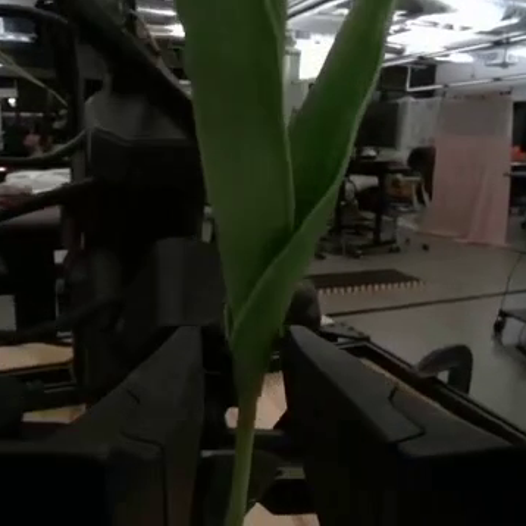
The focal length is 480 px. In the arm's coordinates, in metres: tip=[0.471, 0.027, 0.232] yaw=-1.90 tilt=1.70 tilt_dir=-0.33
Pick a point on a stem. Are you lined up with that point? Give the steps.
Stem: pixel (247, 406)
Spot straight below the gripper: (247, 344)
Gap right in the picture: about 0.000 m
Gap up in the picture: about -0.001 m
Picture right, in the arm's axes = (cos(yaw), sin(yaw)) = (cos(-1.90), sin(-1.90)) = (-0.323, -0.946)
Picture up, in the arm's axes = (-sin(yaw), cos(yaw)) = (0.946, -0.323)
Move = gap right * picture right + gap up * picture up = 0.000 * (-0.323, -0.946) + (-0.001) * (0.946, -0.323) = (-0.001, 0.000) m
Goal = tip + move = (0.471, 0.027) + (-0.001, 0.000) = (0.470, 0.027) m
Distance to move = sqrt((-0.001)^2 + 0.000^2) = 0.001 m
Lined up (within 0.02 m)? 0.001 < 0.02, so yes
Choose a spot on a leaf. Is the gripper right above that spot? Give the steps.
Leaf: pixel (234, 50)
Spot straight below the gripper: (247, 344)
Gap right in the picture: about -0.005 m
Gap up in the picture: about -0.008 m (measured in the arm's xy plane; from this camera angle, the point appears above the landing spot)
Picture right, in the arm's axes = (cos(yaw), sin(yaw)) = (cos(-1.90), sin(-1.90)) = (-0.323, -0.946)
Picture up, in the arm's axes = (-sin(yaw), cos(yaw)) = (0.946, -0.323)
Move = gap right * picture right + gap up * picture up = -0.005 * (-0.323, -0.946) + (-0.008) * (0.946, -0.323) = (-0.006, 0.007) m
Goal = tip + move = (0.471, 0.027) + (-0.006, 0.007) = (0.465, 0.034) m
Distance to move = sqrt((-0.006)^2 + 0.007^2) = 0.009 m
Lined up (within 0.02 m)? 0.009 < 0.02, so yes
